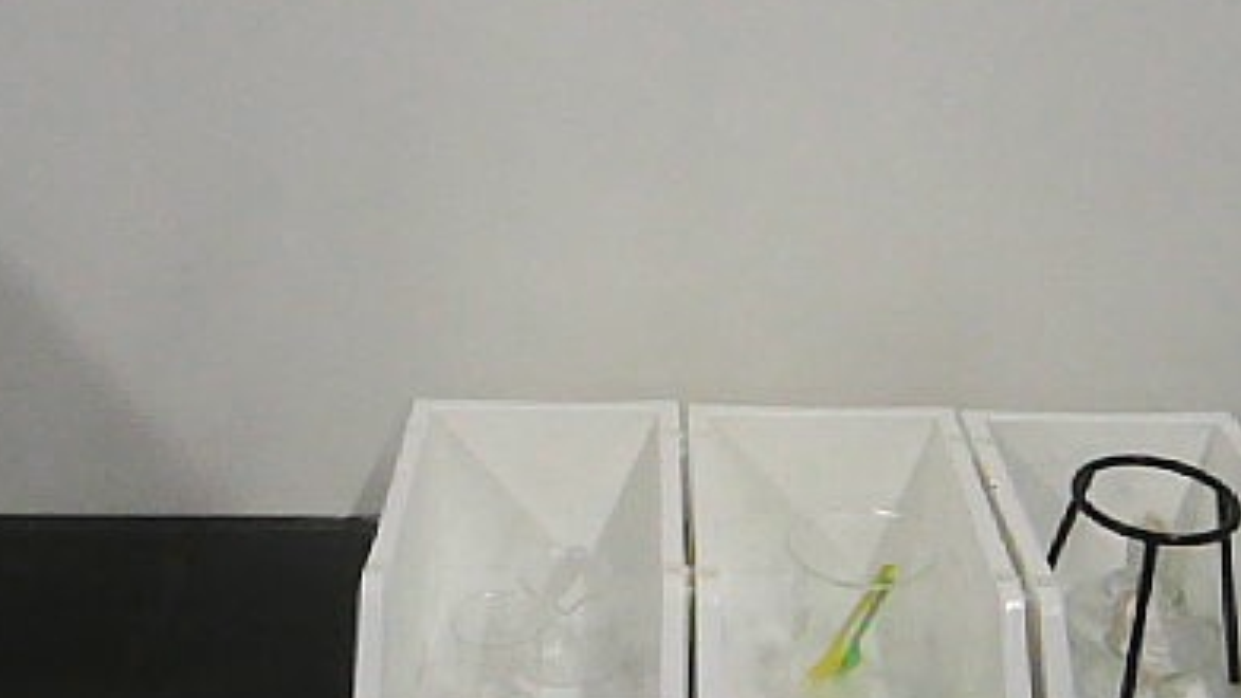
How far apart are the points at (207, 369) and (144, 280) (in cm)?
6.6
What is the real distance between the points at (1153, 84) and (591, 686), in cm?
46.2
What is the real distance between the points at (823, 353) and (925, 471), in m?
0.101
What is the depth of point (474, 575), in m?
0.934
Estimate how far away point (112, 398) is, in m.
0.971
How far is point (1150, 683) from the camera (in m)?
0.821
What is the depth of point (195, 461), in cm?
98.6
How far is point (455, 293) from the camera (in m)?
0.939
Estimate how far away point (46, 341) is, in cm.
95.7
